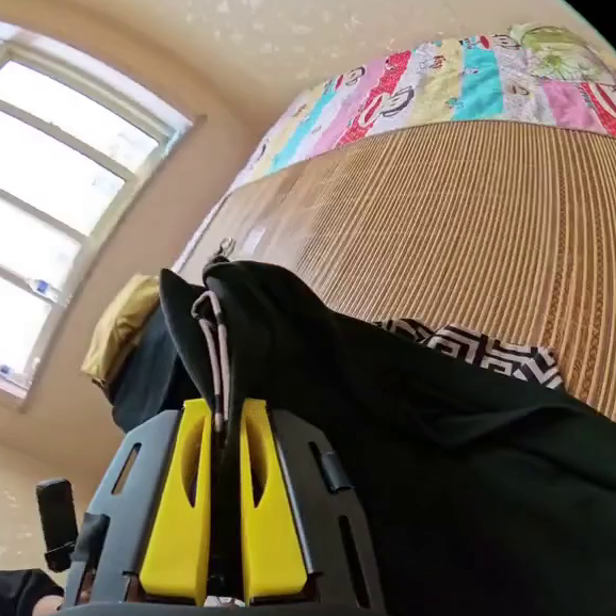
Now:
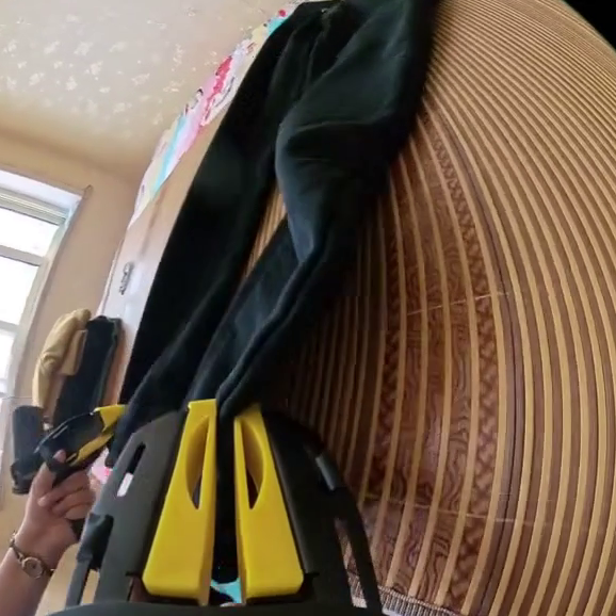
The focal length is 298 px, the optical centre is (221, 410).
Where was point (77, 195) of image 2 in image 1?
[188, 120]
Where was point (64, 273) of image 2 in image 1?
[152, 200]
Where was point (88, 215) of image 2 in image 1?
[195, 146]
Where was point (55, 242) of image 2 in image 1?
[151, 161]
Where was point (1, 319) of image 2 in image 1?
[71, 225]
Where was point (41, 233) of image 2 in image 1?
[137, 145]
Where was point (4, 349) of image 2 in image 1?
[67, 257]
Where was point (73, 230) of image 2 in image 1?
[173, 156]
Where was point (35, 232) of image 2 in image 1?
[132, 143]
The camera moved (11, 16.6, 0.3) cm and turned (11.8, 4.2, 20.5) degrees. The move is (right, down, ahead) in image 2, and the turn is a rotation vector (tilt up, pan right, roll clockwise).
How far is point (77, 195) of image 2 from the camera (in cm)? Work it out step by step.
In image 1: (188, 120)
Lens distortion: too large to triangulate
Depth ≈ 143.9 cm
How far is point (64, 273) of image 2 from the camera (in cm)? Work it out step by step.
In image 1: (152, 200)
Lens distortion: too large to triangulate
Depth ≈ 145.9 cm
